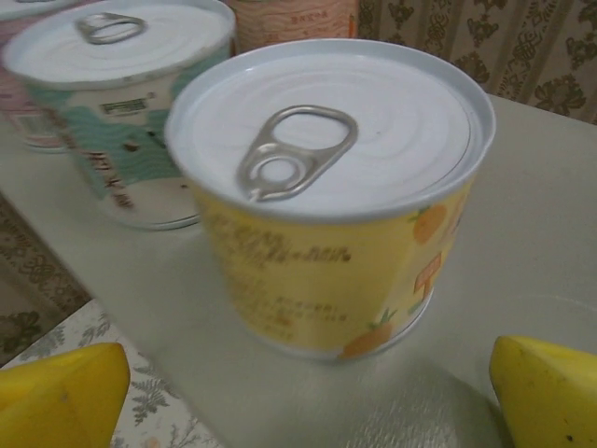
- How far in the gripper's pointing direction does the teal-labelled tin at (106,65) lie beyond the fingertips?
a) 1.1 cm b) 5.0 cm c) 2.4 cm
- b
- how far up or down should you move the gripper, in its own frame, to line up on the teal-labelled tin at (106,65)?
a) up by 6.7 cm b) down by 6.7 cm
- a
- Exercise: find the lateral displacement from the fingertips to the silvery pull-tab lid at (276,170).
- left by 0.7 cm
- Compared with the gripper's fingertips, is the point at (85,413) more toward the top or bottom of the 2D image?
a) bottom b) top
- a
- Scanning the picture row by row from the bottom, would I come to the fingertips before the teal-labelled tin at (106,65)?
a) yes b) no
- a
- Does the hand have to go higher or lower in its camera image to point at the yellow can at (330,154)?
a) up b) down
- a
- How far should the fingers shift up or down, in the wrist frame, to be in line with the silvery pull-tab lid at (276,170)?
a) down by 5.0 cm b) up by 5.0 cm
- b
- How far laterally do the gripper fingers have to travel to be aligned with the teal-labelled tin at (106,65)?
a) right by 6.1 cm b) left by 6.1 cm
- b
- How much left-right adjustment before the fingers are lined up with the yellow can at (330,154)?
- right by 0.4 cm
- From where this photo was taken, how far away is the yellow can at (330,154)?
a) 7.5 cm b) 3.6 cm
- a
